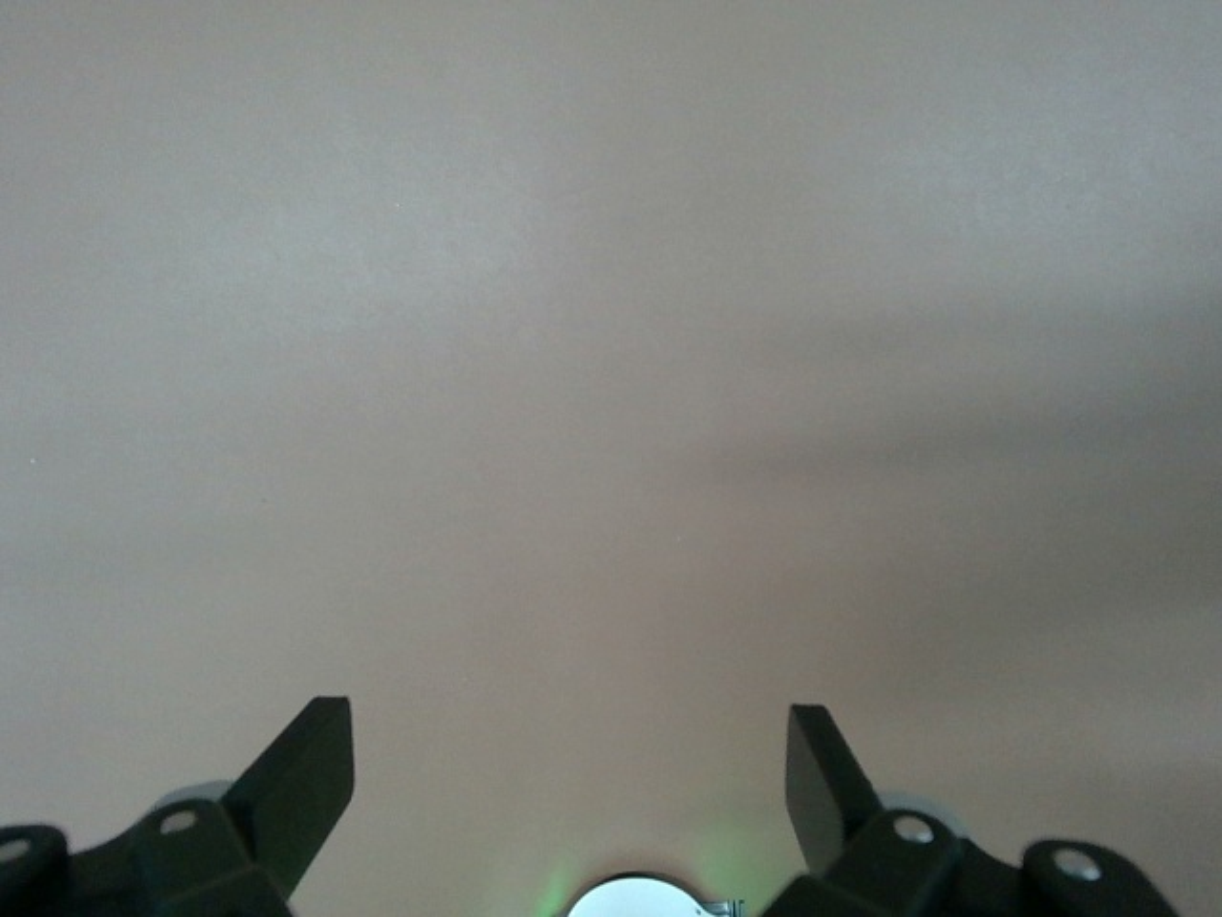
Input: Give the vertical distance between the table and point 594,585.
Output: Approximately 0.0 centimetres
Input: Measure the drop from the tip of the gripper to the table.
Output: Approximately 44.7 centimetres
